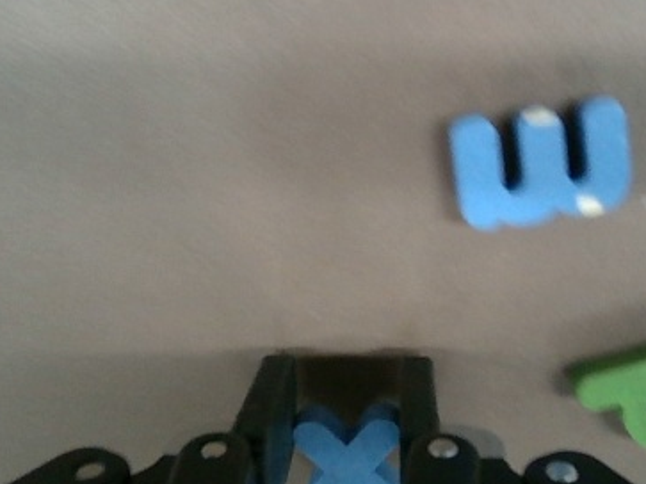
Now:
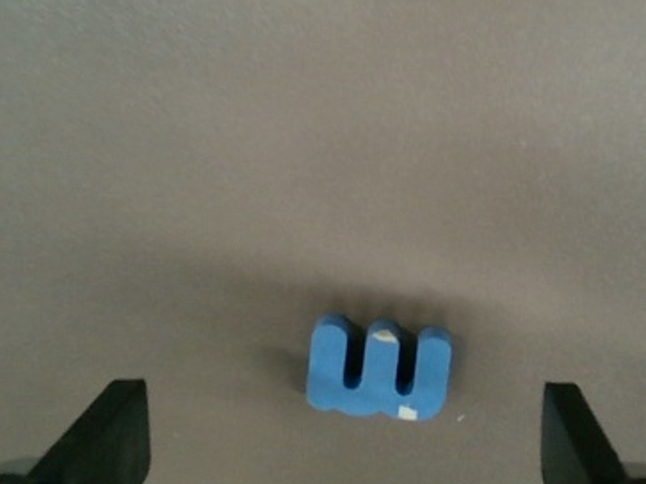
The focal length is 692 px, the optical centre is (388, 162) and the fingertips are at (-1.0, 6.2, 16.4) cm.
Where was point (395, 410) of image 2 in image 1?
[573, 205]
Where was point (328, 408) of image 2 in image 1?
[494, 225]
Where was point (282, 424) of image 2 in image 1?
[443, 261]
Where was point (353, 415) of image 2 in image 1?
[525, 225]
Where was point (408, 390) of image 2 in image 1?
[584, 176]
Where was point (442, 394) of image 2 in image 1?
[625, 170]
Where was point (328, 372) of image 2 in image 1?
[484, 182]
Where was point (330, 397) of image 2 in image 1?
[493, 211]
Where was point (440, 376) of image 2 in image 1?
[618, 149]
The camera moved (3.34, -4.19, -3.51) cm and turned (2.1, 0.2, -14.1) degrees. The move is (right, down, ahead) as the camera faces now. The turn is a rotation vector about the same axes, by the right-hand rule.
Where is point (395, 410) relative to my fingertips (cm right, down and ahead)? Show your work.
Same point in image 1: (573, 205)
Lens distortion: small
Without the rotation = (573, 205) rotated by (-2.1, -0.2, 14.1) degrees = (552, 274)
Parallax in x = 552 - 395 = 157 px
Pixels from centre = 552 - 388 = 164 px
Depth = (focal length * move right - pixels from centre * move ahead) / parallax = (692 * 3.34 - 164 * (-3.51)) / 157 = (2311.28 - (-575.64)) / 157 = 2886.92 / 157 = 18.4 cm
Right of the camera = (x - centre x) * depth / focal length = (395 - 388) * 18.4 / 692 = 0.2 cm
Down from the camera = (y - centre y) * depth / focal length = (410 - 162) * 18.4 / 692 = 6.6 cm
From the fingertips = (right, down, depth) - fingertips = (0.2, 6.6, 18.4) - (-1.0, 6.2, 16.4) = (1.2, 0.4, 2.0) cm
Would closing now pinch that exact spot? no
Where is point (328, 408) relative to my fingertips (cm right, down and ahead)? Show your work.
Same point in image 1: (494, 225)
Lens distortion: small
Without the rotation = (494, 225) rotated by (-2.1, -0.2, 14.1) degrees = (470, 274)
Parallax in x = 470 - 328 = 142 px
Pixels from centre = 470 - 388 = 82 px
Depth = (focal length * move right - pixels from centre * move ahead) / parallax = (692 * 3.34 - 82 * (-3.51)) / 142 = (2311.28 - (-287.82)) / 142 = 2599.1 / 142 = 18.3 cm
Right of the camera = (x - centre x) * depth / focal length = (328 - 388) * 18.3 / 692 = -1.6 cm
Down from the camera = (y - centre y) * depth / focal length = (408 - 162) * 18.3 / 692 = 6.5 cm
From the fingertips = (right, down, depth) - fingertips = (-1.6, 6.5, 18.3) - (-1.0, 6.2, 16.4) = (-0.6, 0.3, 1.9) cm
Would closing now pinch that exact spot? no
